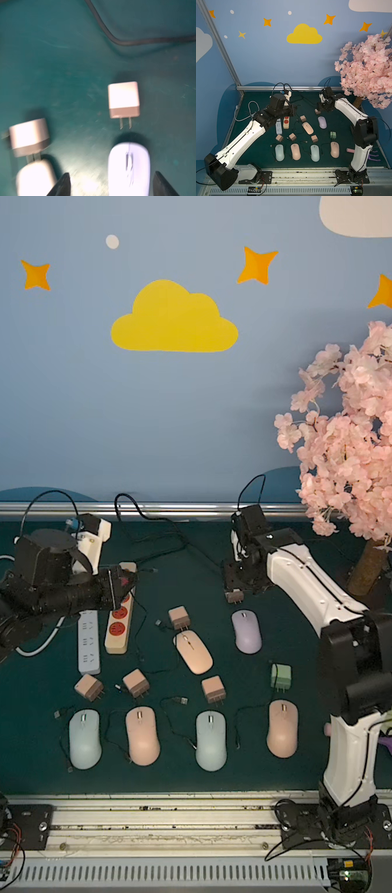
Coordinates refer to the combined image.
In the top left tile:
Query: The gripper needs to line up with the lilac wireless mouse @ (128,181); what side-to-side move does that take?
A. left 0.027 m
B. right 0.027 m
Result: B. right 0.027 m
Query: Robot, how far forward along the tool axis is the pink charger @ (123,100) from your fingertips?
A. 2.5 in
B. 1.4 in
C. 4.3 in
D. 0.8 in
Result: C. 4.3 in
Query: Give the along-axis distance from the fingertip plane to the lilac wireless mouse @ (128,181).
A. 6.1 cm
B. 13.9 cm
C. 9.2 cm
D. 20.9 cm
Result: A. 6.1 cm
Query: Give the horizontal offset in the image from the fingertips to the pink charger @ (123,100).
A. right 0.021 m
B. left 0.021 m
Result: A. right 0.021 m
